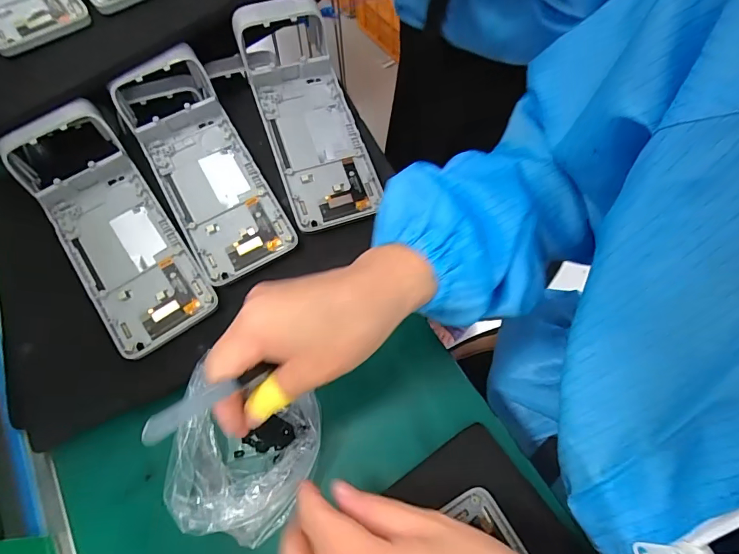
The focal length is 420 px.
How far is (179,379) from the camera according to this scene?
31.9 centimetres

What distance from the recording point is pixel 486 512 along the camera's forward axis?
27.6 cm

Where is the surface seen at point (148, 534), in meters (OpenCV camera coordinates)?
(-0.154, 0.179, 0.289)

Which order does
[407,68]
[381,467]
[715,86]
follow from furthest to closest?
1. [407,68]
2. [381,467]
3. [715,86]

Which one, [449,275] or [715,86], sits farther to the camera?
[449,275]

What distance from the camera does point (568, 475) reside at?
239 millimetres

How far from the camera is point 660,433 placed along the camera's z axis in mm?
196

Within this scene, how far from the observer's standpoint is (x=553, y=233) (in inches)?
11.31

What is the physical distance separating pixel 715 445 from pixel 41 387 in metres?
0.412

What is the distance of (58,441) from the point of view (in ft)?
0.993

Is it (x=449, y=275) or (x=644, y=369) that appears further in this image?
(x=449, y=275)

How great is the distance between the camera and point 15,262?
36.1cm

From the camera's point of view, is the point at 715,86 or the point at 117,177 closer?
the point at 715,86

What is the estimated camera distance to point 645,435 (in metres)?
0.202

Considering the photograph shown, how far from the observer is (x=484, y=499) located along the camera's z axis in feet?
0.916

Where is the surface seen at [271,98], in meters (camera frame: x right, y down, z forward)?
(-0.093, -0.169, 0.393)

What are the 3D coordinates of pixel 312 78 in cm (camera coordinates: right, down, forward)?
(-5.7, -19.4, 40.8)

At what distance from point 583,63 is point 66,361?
412mm

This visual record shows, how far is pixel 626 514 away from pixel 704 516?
0.045 metres

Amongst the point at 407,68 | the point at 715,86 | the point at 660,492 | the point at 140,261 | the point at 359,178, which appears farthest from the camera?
the point at 407,68

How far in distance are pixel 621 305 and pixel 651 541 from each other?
4.23 inches

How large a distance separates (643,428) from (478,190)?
147 millimetres

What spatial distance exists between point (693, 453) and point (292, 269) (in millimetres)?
271
